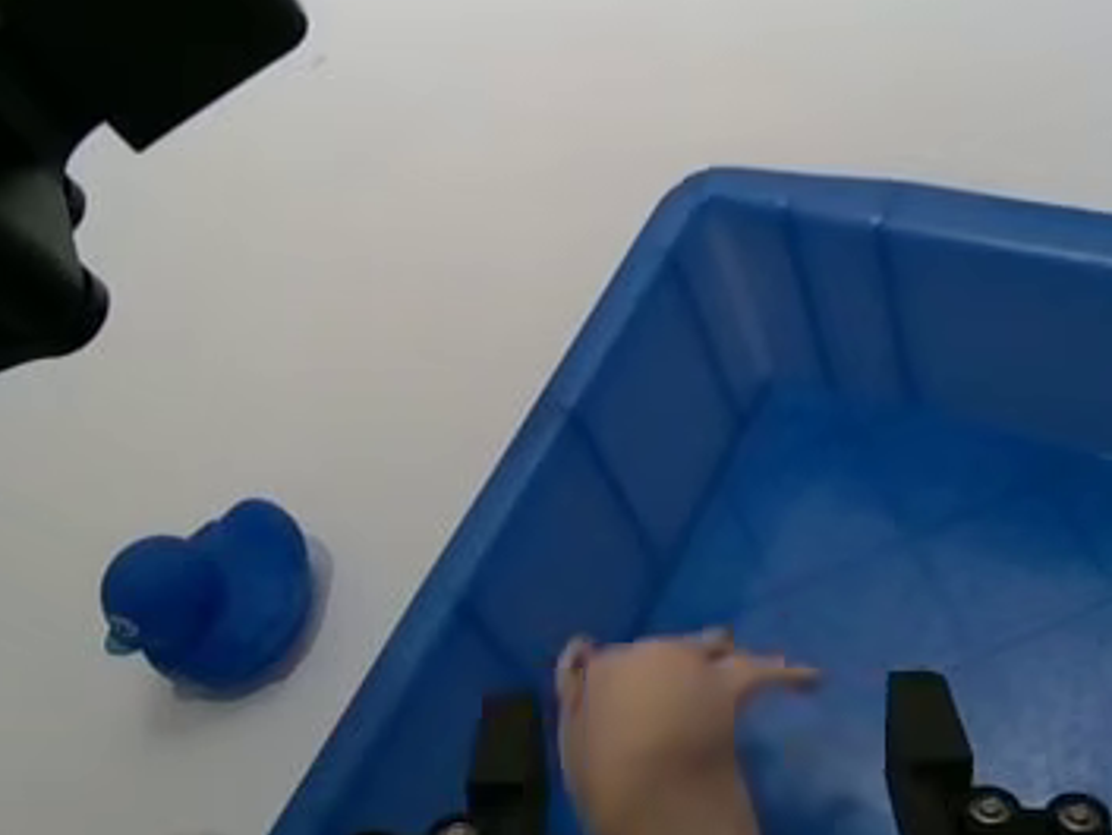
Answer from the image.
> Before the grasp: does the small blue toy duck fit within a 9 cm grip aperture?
Yes
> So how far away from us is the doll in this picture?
Around 22.4 cm
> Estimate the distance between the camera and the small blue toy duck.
Around 31.0 cm
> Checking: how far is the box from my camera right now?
Around 25.1 cm
